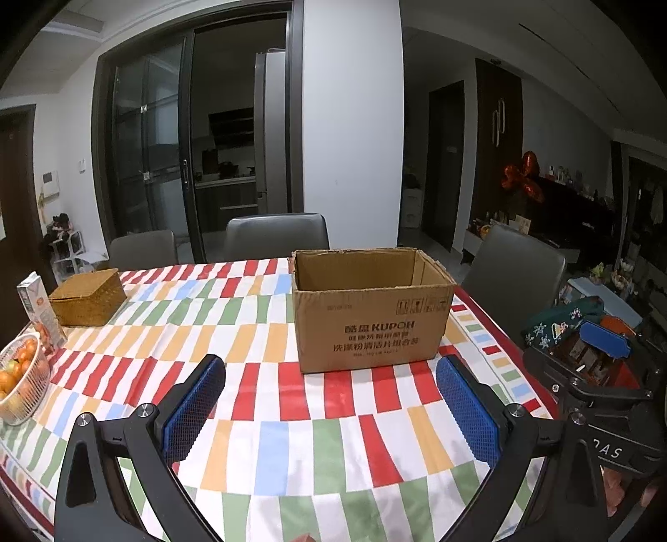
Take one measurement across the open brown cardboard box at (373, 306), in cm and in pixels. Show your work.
True size ≈ 20.5 cm
Opposite edges: (372, 248), (376, 367)
Size in the image = sqrt((376 - 372)^2 + (367 - 248)^2) = 119 px
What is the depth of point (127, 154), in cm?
121.3
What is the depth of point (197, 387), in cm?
8.5
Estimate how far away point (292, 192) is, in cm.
141.3
